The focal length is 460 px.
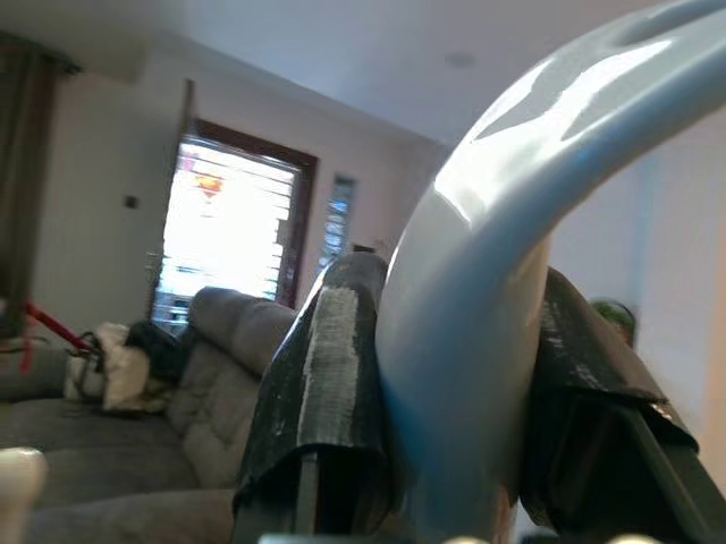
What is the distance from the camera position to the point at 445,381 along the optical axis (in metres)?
0.06

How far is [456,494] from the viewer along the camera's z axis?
0.203 ft

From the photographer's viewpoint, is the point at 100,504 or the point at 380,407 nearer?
the point at 380,407

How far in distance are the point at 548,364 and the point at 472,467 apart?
0.02 metres

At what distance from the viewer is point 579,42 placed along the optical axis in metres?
0.06

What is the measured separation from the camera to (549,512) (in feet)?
0.21

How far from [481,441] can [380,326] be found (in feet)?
0.06

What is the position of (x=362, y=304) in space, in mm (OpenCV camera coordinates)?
(0, 5, 65)

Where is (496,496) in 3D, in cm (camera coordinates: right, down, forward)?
(1.8, 3.1, 6.3)

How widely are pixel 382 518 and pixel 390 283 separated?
1.20 inches

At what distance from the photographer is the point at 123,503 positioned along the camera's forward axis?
0.88 meters

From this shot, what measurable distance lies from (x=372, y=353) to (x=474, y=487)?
0.02 m

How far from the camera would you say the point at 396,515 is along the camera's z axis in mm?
63

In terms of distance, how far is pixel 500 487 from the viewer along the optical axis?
0.207 feet

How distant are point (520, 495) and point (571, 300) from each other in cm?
2.9

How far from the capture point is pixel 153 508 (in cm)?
87.3

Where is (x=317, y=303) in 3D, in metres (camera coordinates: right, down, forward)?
(-0.007, 0.005, 0.070)

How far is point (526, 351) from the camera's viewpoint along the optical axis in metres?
0.06

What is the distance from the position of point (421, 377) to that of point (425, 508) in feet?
0.07

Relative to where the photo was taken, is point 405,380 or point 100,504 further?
point 100,504
